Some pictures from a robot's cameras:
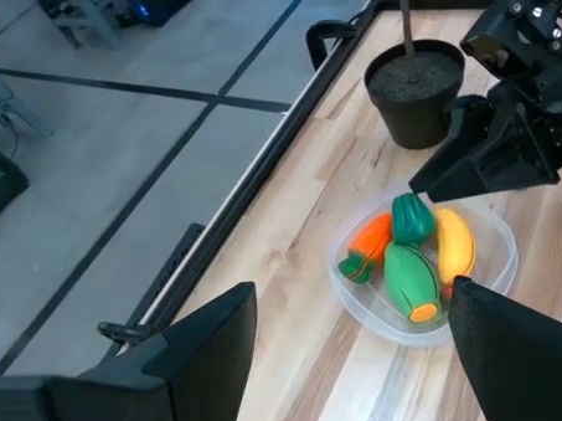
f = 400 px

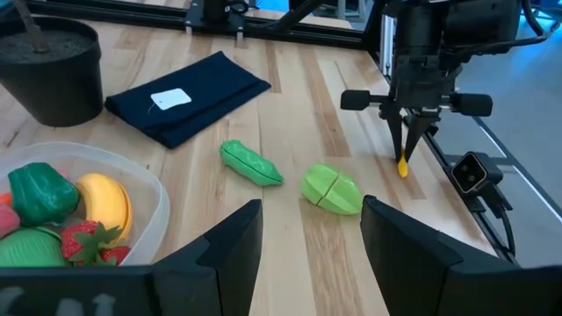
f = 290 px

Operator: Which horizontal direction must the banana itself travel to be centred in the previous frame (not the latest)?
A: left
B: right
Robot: A: left
